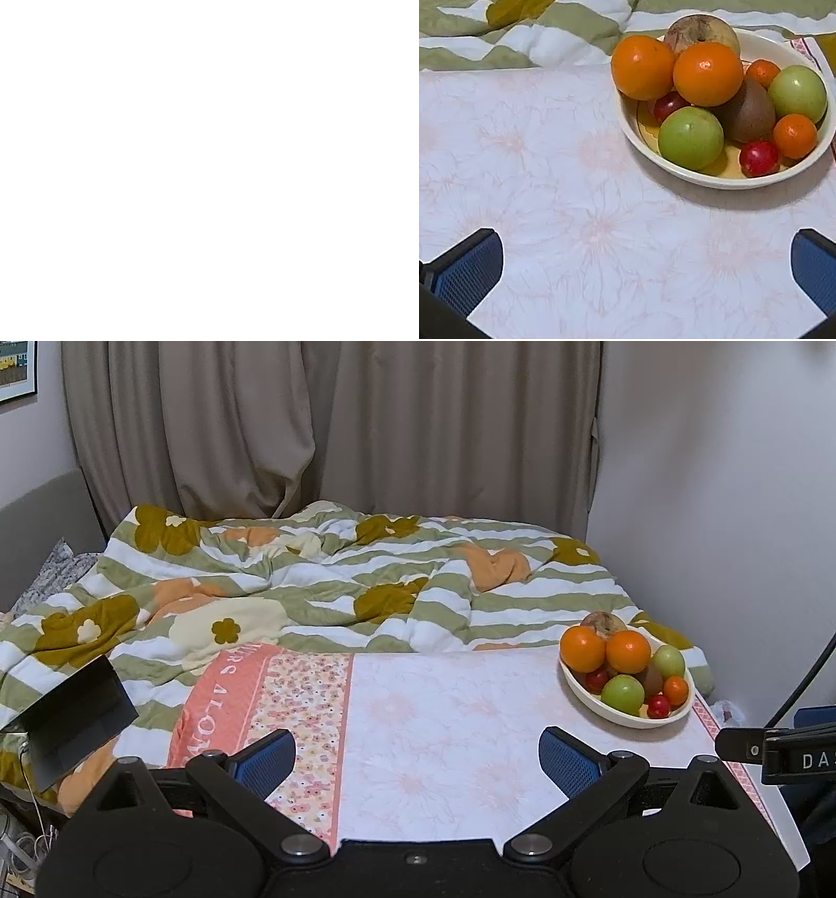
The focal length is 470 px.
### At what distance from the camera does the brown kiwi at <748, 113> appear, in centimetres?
38.3 cm.

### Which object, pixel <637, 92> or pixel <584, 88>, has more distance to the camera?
Pixel <584, 88>.

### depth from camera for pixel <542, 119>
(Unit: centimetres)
44.4 cm.

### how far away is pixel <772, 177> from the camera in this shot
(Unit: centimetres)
34.8 cm.

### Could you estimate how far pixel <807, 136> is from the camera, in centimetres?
36.7 cm.

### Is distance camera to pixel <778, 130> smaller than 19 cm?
Nope.

